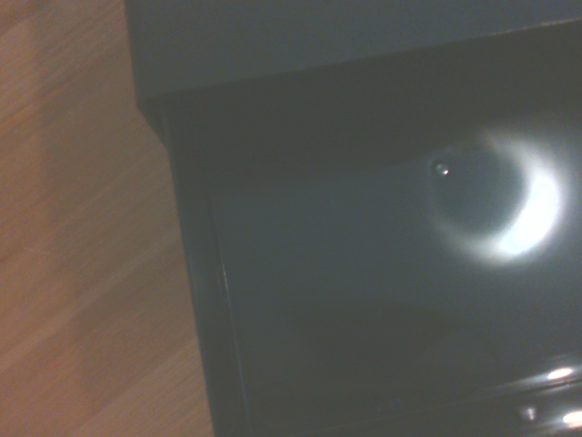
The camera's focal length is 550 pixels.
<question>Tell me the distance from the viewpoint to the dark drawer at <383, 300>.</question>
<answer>In this image, the depth of the dark drawer at <383, 300> is roughly 27.3 cm.</answer>
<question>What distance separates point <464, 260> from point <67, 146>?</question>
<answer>A string stretched from point <464, 260> to point <67, 146> would measure 21.6 cm.</answer>
